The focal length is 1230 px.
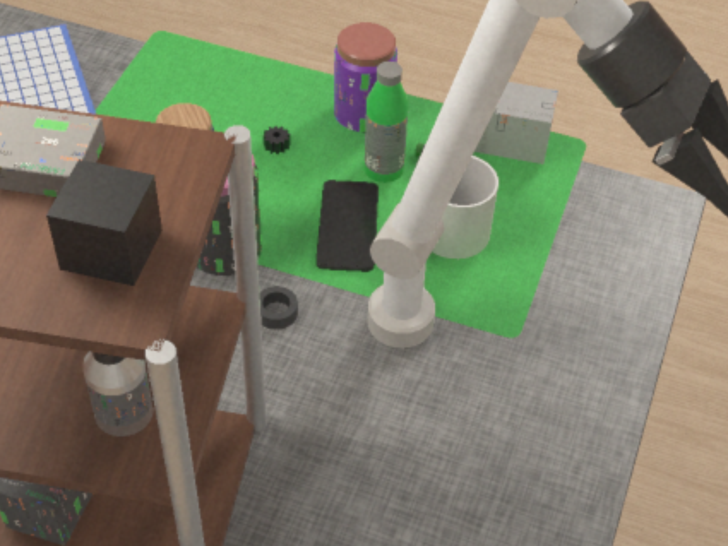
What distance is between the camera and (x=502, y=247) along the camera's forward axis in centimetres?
150.6

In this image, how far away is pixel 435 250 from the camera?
1492 millimetres

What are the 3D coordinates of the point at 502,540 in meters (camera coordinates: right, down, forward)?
(0.141, 0.271, 1.246)

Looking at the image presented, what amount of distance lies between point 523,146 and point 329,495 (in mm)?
557

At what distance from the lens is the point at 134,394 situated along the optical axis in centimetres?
102.2

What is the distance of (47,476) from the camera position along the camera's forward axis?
1.029 metres

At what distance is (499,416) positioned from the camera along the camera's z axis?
1344mm

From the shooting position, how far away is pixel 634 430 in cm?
133.7

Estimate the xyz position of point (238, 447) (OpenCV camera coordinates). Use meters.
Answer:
(-0.131, 0.183, 1.293)

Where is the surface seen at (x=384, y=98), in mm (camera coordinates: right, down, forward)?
(25, -208, 1477)

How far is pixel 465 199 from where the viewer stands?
1.533 m

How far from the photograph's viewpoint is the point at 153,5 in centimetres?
286.6

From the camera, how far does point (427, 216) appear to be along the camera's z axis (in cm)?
124.5

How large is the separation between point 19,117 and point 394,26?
1.948 meters

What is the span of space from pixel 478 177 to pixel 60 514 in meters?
0.635
